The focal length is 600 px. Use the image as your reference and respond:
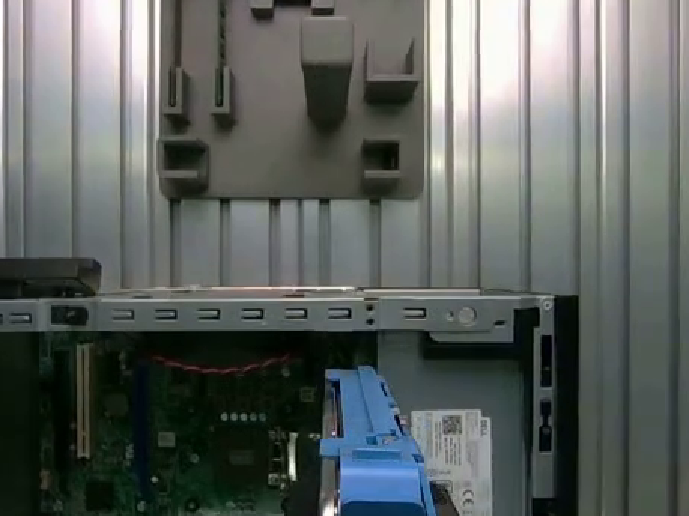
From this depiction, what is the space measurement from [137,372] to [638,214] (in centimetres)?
41.4

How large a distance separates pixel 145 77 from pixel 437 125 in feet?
0.777

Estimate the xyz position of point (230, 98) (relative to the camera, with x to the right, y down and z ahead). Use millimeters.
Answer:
(-88, -124, 463)

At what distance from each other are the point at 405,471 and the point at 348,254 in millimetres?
354

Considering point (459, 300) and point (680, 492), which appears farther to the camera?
point (680, 492)

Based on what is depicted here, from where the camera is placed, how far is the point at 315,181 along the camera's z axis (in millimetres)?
470

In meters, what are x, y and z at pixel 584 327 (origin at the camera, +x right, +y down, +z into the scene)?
(0.191, 0.055, 0.477)

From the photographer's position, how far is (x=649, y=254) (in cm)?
48.0

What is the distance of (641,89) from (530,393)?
30.4cm

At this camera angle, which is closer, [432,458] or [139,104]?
[432,458]

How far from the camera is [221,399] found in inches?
17.77

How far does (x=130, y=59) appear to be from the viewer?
47.7 centimetres

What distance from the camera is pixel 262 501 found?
45.0 cm

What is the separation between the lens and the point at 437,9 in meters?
0.483

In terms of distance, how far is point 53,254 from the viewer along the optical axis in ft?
1.547

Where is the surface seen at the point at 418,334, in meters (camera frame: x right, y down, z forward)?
(0.039, 0.041, 0.315)

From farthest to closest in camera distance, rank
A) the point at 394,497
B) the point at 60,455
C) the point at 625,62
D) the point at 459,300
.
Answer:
the point at 625,62 > the point at 60,455 > the point at 459,300 > the point at 394,497

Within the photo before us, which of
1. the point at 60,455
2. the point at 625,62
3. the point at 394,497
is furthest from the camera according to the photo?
the point at 625,62

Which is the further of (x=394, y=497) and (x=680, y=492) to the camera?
(x=680, y=492)

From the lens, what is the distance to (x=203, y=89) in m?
0.468

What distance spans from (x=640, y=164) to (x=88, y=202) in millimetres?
443

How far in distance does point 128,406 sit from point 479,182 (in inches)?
12.85

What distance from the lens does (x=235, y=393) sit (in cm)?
45.2
